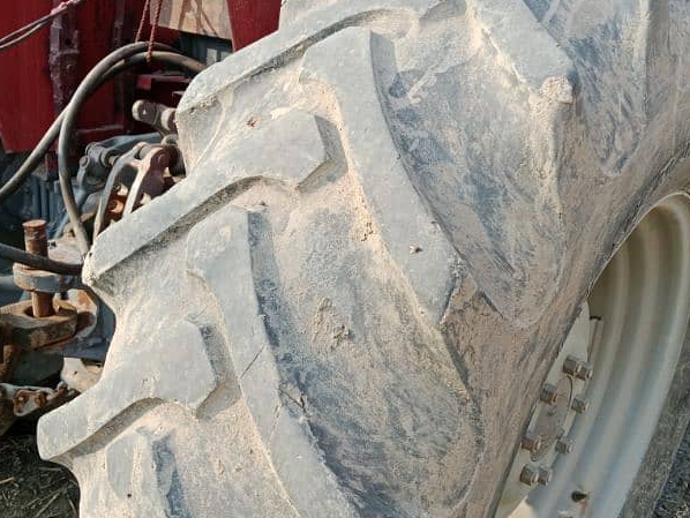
viewer distance to the rusty bolt at (38, 249) - 2.13 m.
